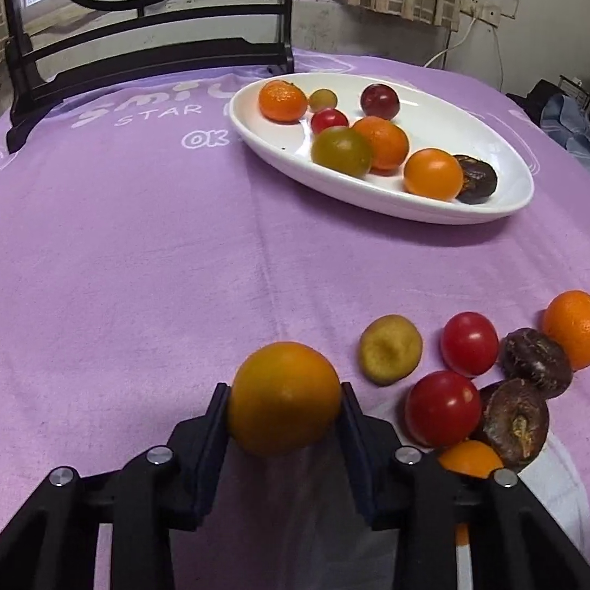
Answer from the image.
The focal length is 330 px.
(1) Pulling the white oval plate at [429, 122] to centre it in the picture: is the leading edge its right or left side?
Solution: Left.
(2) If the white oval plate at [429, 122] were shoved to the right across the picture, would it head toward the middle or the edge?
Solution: The edge.
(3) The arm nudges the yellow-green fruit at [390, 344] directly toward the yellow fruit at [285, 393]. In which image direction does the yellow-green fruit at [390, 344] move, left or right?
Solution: Left.
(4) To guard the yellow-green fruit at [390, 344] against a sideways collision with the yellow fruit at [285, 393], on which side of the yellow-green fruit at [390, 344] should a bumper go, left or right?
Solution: Left.
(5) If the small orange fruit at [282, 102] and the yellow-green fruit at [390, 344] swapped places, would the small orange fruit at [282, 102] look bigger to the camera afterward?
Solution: Yes.
